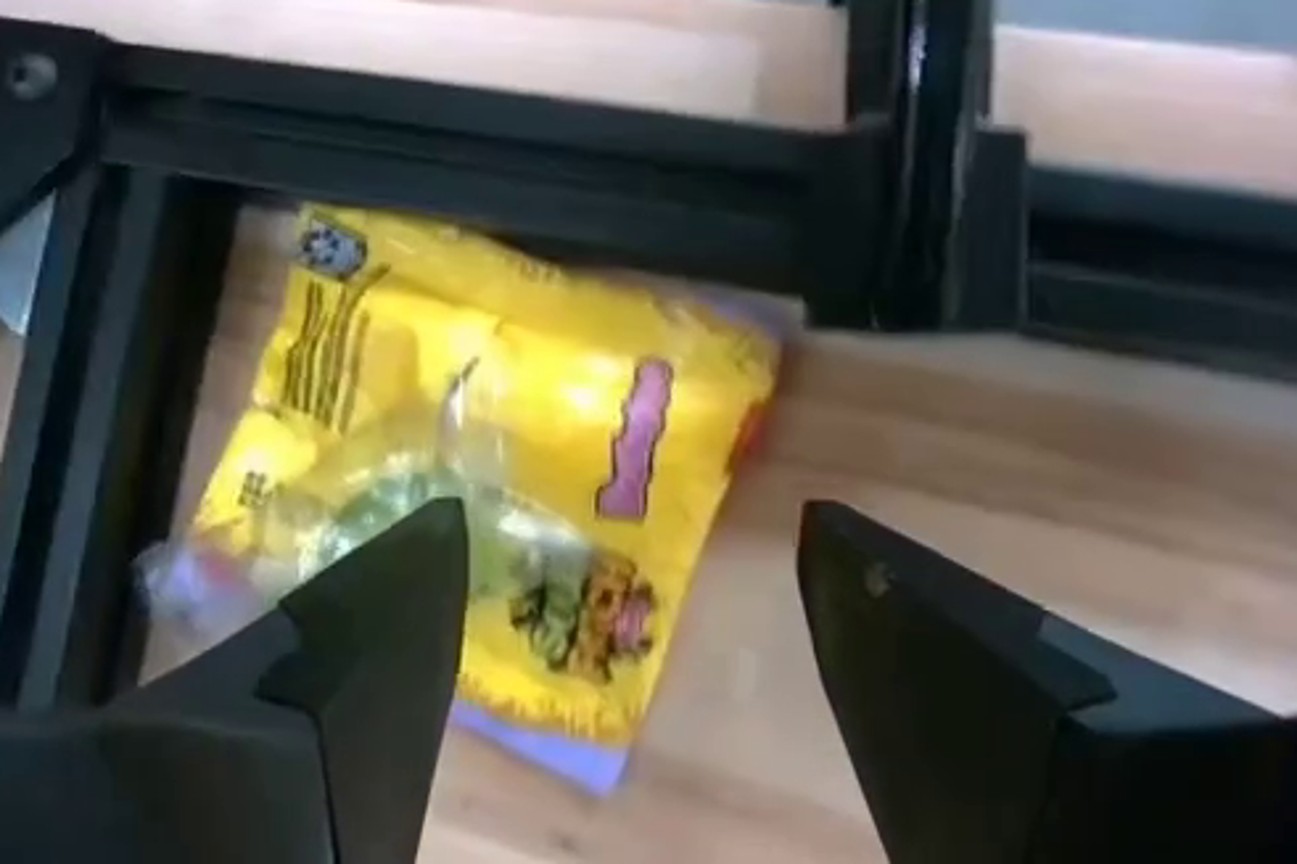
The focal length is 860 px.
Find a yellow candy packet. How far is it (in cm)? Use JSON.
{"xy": [505, 466], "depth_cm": 12.9}
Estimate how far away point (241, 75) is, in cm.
13.1
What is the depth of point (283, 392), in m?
0.138
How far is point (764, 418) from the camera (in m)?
0.129
